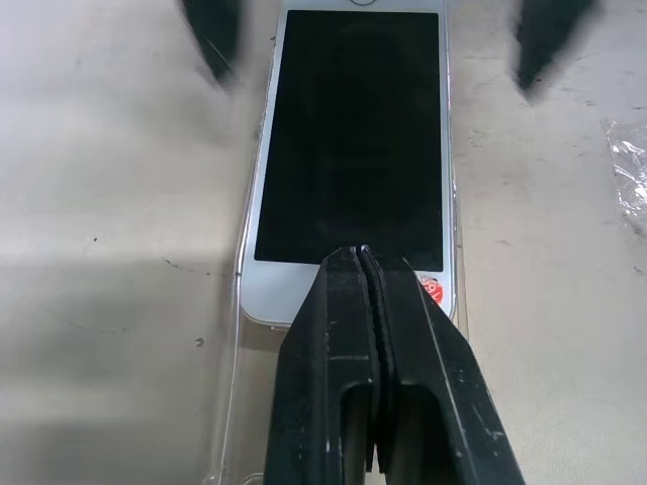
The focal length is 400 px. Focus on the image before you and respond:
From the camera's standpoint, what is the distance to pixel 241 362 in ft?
0.325

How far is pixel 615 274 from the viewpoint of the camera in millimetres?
105

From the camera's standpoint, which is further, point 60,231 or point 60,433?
point 60,231

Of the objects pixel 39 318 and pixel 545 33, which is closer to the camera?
pixel 39 318

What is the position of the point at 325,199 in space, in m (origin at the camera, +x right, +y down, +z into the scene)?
(0.000, -0.012, 0.110)

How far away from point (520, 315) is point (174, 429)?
89 millimetres

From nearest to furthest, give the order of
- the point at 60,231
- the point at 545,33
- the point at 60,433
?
the point at 60,433 → the point at 60,231 → the point at 545,33

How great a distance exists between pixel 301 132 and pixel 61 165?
77 mm

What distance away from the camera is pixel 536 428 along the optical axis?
90 millimetres

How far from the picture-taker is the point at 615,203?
114mm

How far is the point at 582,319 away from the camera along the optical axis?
0.330ft

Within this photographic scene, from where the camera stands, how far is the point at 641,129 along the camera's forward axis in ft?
0.409

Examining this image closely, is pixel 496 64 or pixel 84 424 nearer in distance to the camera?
pixel 84 424

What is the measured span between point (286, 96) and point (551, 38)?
0.097 metres

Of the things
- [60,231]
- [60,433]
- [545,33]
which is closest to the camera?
[60,433]

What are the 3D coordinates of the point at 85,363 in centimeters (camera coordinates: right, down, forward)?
(-6.0, 3.0, 9.9)

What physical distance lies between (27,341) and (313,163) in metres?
0.089

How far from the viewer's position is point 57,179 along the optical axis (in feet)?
0.402

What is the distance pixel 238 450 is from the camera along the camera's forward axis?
0.295ft

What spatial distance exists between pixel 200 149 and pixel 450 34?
97 millimetres

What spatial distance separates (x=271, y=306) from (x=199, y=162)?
55 mm

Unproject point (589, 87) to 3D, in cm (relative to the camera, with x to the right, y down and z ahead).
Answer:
(8.9, -5.2, 13.1)

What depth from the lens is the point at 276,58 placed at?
0.412ft
